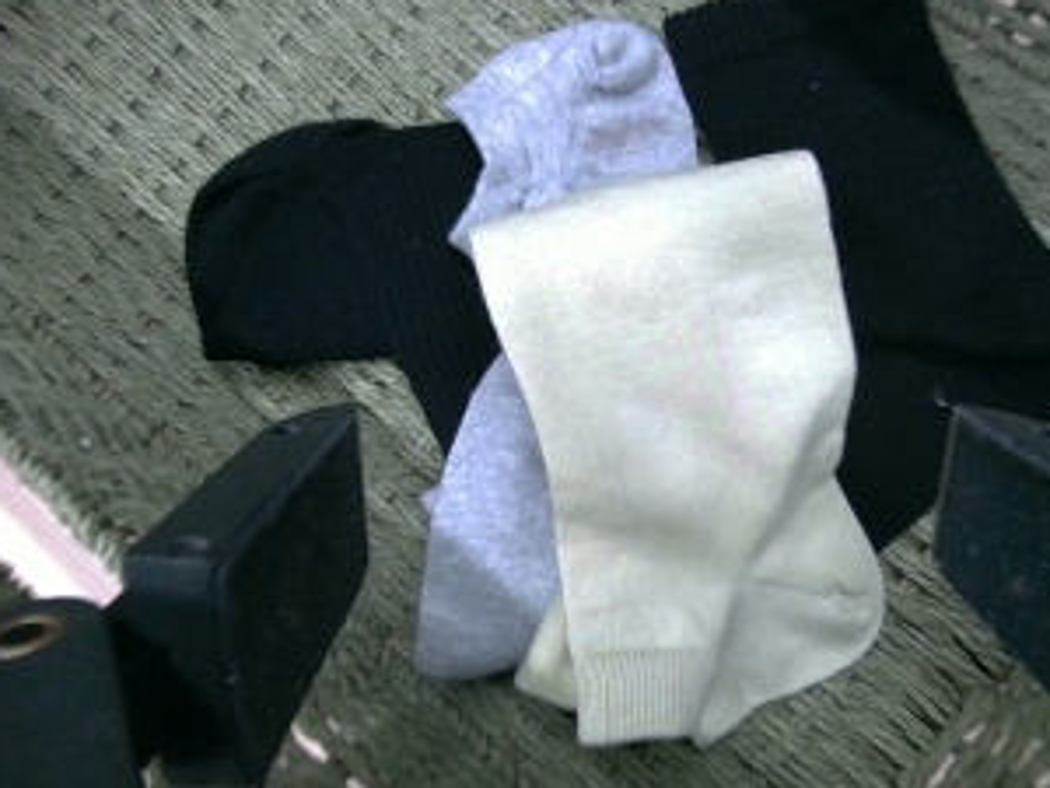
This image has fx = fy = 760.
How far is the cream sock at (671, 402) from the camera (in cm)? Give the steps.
True size ≈ 13.9 cm
Edge pixels: (644, 179), (713, 738)
Apparent size = √((713 − 644)² + (738 − 179)²) = 563 px
Distance = focal length × true size ÷ apparent size = 760 × 13.9 ÷ 563 = 18.8 cm
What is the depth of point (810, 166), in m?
0.16
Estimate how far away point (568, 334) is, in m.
0.17
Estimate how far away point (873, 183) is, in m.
0.21
